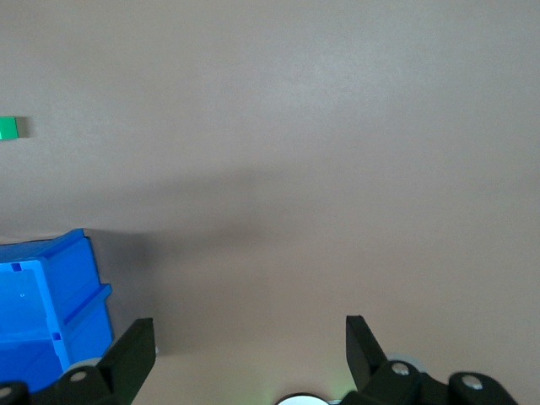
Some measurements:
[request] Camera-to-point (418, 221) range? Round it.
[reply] 0.58 metres.
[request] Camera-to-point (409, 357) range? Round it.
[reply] 0.65 metres.
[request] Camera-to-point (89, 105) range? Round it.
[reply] 0.55 metres.
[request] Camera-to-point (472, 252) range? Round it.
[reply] 0.59 metres.
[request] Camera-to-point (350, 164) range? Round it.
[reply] 0.56 metres.
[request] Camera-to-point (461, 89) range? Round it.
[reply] 0.52 metres.
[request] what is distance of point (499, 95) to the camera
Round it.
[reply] 0.52 metres.
